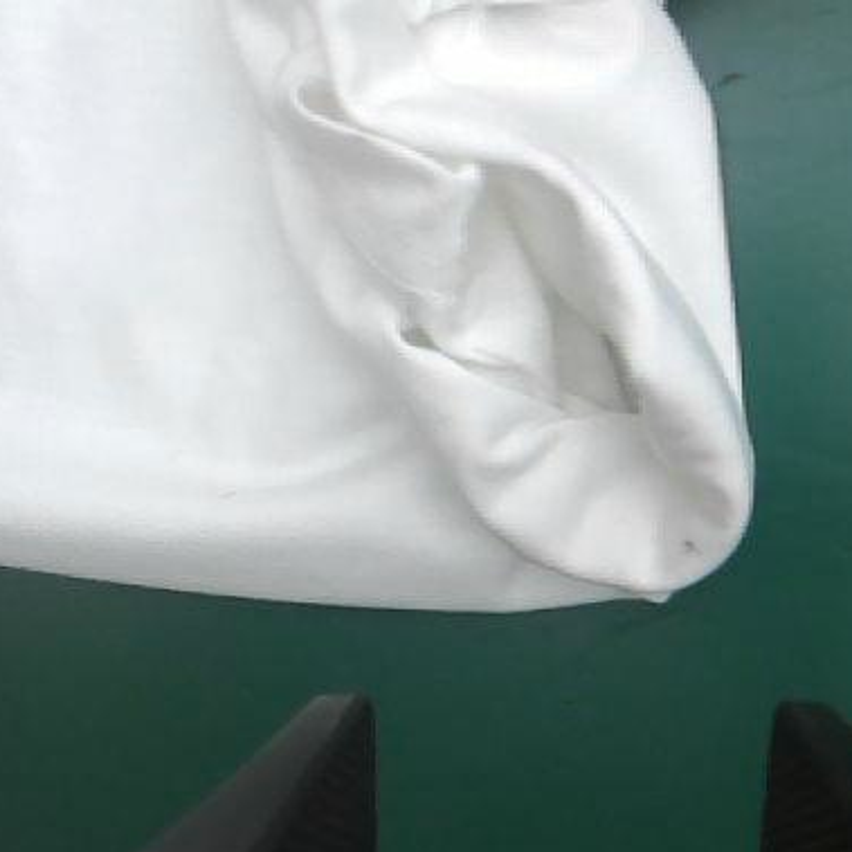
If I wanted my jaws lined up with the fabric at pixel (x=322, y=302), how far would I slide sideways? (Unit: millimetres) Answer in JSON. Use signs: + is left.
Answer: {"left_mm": 43}
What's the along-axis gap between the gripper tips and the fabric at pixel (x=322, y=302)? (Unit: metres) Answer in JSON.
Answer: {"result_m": 0.092}
